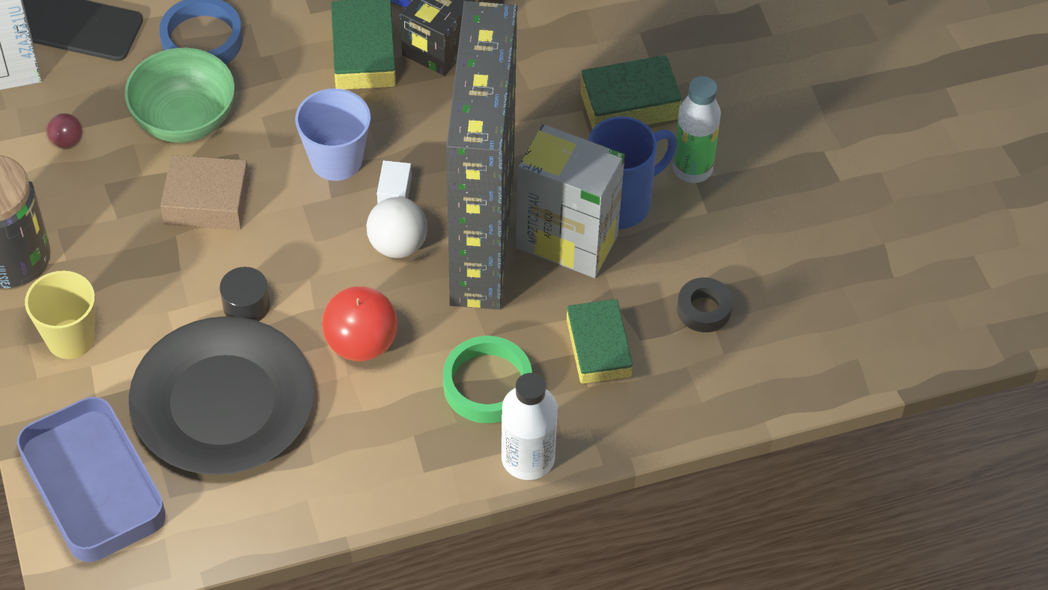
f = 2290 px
Seen from the camera, the box at (568, 200) lies at a depth of 241 cm.
The object referred to as the sponge at (632, 91) is roughly 11 cm long.
In reality, the bottle at (697, 132) is 4 cm wide.
The sponge at (632, 91) lies at roughly 260 cm from the camera.
